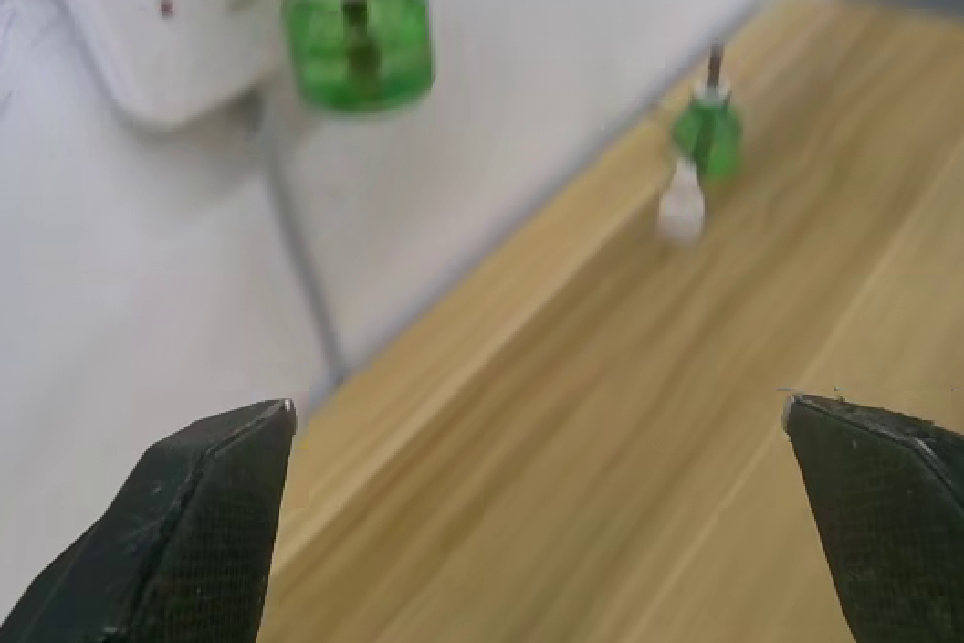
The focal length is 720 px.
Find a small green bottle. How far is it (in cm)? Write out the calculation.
Pixel: (356, 77)
Edges: (290, 56), (430, 41)
Size in pixels = √((430 − 290)² + (56 − 41)²) = 141 px
Physical size ≈ 4.3 cm
Depth = focal length × physical size ÷ size in pixels = 720 × 4.3 ÷ 141 = 22.0 cm
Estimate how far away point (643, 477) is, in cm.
34.3
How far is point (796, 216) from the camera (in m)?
0.45
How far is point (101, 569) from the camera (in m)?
0.06
